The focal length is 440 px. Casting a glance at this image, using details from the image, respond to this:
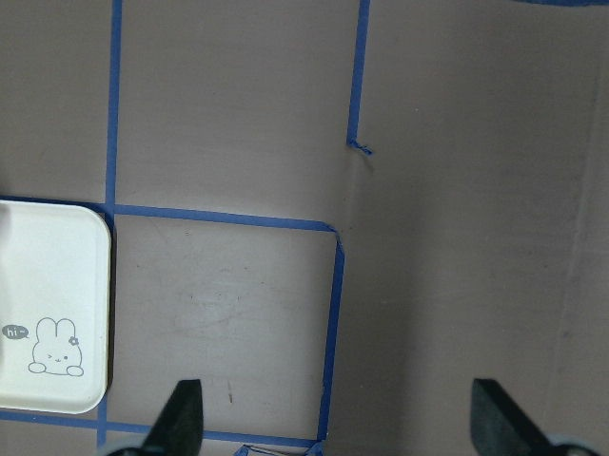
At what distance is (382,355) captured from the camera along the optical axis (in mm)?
471

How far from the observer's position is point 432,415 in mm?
478

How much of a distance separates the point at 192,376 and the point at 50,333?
0.517ft

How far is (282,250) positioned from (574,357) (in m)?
0.332

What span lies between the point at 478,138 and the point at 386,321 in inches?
8.26

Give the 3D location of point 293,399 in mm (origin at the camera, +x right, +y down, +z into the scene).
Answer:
(-14, 184, 477)

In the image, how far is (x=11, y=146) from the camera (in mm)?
447

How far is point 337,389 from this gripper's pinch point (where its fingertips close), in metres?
0.336

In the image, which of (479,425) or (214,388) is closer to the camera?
(479,425)

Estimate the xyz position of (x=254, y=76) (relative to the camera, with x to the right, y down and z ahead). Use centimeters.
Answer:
(-5.2, -15.3, 43.8)

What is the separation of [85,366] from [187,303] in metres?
0.132

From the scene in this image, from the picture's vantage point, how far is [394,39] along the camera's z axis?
0.432 metres

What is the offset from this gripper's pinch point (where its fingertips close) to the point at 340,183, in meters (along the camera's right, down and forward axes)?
(0.021, -0.105, 0.289)

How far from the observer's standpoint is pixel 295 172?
1.471 ft

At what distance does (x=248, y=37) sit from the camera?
0.433 meters

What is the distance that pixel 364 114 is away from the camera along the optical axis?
441 millimetres

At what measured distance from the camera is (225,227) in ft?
1.495

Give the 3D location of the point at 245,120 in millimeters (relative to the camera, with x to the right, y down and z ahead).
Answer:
(-61, -110, 443)

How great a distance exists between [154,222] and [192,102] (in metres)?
0.129

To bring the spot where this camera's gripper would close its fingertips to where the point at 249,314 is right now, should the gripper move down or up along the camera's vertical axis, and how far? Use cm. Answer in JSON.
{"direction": "down", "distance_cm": 3.3}

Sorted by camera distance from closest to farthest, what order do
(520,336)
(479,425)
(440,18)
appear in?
(479,425)
(440,18)
(520,336)

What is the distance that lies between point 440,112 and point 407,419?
1.071 ft

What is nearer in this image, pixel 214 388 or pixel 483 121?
pixel 483 121

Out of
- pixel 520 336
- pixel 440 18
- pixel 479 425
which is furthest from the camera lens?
pixel 520 336

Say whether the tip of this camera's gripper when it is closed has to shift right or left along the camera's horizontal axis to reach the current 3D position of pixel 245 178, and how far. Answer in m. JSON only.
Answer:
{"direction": "left", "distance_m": 0.075}

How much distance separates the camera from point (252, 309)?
0.466m

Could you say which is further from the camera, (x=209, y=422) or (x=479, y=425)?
(x=209, y=422)
